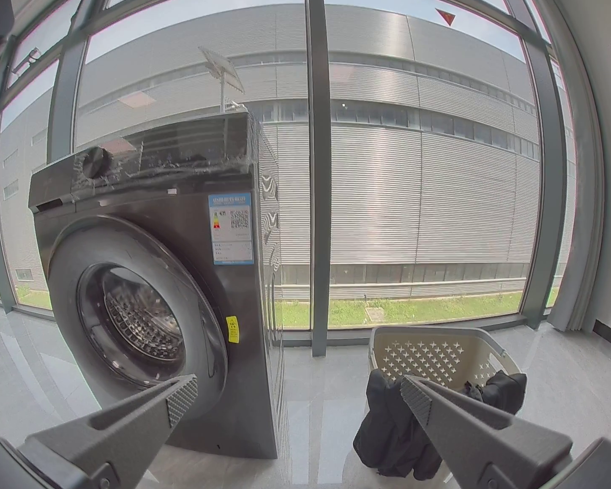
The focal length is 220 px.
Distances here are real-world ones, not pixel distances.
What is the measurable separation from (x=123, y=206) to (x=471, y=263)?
146.9cm

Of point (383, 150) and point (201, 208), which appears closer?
point (201, 208)

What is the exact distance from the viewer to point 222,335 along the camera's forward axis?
346mm

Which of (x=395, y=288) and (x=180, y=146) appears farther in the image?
(x=395, y=288)

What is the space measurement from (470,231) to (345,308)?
79.1 cm

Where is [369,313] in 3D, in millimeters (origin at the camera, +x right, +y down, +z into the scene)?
(339, 356, 1094)

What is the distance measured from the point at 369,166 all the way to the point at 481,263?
862mm

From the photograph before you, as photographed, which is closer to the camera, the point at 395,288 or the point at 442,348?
the point at 442,348

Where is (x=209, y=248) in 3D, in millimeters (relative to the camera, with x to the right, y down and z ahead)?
(-151, 4, 329)

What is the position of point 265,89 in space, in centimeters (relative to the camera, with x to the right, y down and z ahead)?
(-17.1, -69.8, 87.1)

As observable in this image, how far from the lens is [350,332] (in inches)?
42.71

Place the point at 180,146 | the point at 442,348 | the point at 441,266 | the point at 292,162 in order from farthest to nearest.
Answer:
1. the point at 441,266
2. the point at 292,162
3. the point at 442,348
4. the point at 180,146

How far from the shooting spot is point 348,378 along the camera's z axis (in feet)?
2.66

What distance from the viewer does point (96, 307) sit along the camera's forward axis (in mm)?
382

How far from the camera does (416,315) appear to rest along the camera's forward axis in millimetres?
1110

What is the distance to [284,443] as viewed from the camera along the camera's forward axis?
20.02 inches

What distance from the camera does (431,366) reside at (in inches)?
22.86

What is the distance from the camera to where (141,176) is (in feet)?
0.96

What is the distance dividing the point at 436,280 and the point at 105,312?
4.548 ft

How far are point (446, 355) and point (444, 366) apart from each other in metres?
0.04

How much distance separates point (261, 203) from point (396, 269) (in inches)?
35.16

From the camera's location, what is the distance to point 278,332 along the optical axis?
1.873 ft

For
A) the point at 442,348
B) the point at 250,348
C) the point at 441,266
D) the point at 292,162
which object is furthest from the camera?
the point at 441,266
